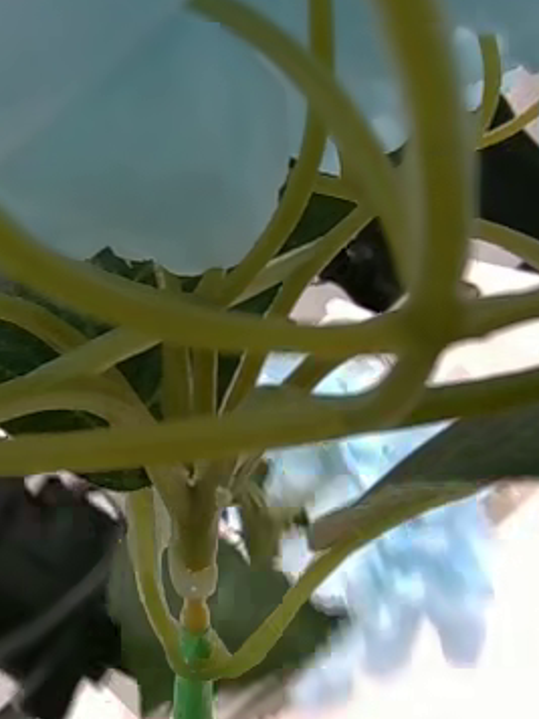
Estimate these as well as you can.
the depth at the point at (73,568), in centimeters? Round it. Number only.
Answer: 32
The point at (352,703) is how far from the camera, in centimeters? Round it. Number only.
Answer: 55
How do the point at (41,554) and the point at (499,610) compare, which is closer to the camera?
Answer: point at (41,554)
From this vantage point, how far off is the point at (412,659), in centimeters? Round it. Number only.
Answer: 55
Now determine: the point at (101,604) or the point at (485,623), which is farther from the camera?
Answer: point at (485,623)
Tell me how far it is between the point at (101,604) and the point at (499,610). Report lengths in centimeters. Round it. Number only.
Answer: 32
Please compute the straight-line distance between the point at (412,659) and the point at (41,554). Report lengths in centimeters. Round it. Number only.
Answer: 33
